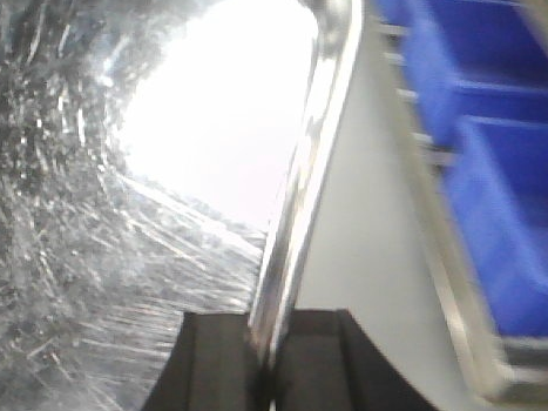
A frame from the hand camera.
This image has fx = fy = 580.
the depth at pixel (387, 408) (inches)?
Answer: The depth is 3.2 in.
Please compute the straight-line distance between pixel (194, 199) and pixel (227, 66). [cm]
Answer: About 4.1 cm.
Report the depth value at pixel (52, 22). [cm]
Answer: It's 17.2 cm away.
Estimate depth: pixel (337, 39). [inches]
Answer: Pixel (337, 39) sits about 6.2 in away.
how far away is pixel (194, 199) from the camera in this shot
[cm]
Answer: The depth is 15.9 cm.
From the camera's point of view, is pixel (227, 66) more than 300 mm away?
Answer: no
